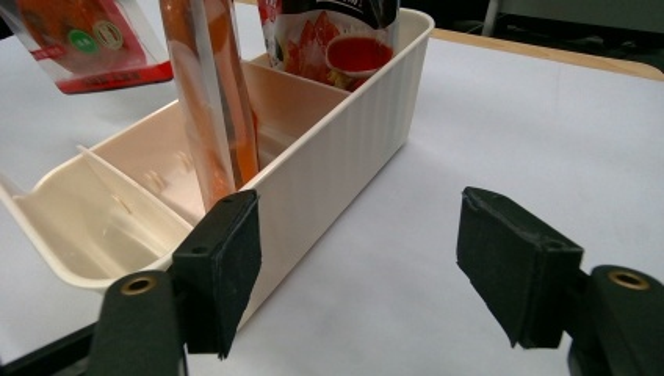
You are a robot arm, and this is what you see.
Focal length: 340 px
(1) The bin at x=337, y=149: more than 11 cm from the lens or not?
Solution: yes
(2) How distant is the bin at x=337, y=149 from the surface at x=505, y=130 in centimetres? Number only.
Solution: 18.0
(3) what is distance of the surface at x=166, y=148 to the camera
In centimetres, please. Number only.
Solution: 24.4
